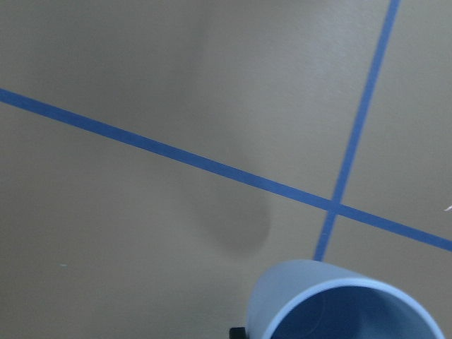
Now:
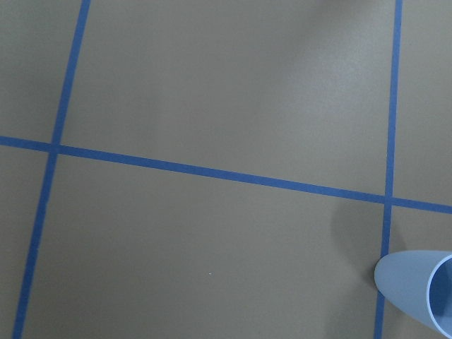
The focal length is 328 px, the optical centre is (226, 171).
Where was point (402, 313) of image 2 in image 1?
out of view
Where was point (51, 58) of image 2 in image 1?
out of view
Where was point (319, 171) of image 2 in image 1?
[249, 153]
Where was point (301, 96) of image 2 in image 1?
[246, 44]
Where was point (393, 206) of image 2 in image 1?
[338, 216]
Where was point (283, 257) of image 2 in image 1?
[176, 260]
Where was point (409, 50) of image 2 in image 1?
[407, 12]
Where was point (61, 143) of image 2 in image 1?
out of view
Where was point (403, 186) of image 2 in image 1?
[358, 193]
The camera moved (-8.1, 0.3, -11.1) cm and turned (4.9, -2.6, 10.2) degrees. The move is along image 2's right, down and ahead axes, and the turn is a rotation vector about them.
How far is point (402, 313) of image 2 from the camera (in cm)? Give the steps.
Match in image 1: out of view, so can't triangulate
Estimated depth: about 39.1 cm
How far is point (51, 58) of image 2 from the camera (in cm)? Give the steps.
Match in image 1: out of view, so can't triangulate
Estimated depth: about 38.3 cm
